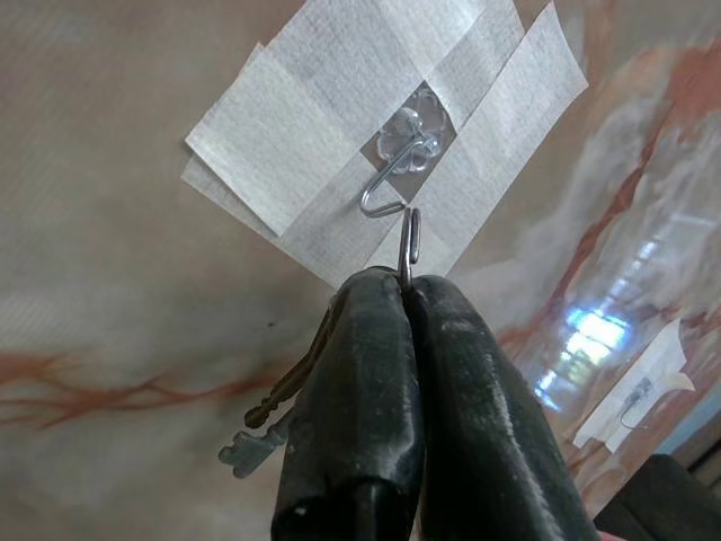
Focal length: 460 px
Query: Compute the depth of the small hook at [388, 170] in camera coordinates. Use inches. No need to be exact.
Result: 5
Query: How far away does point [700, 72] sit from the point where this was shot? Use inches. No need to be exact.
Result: 7
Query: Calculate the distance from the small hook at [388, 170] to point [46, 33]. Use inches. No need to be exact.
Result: 3
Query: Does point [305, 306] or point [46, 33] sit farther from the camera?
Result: point [305, 306]
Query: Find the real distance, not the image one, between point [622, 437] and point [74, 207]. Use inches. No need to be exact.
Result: 16
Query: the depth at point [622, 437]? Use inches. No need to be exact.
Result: 14
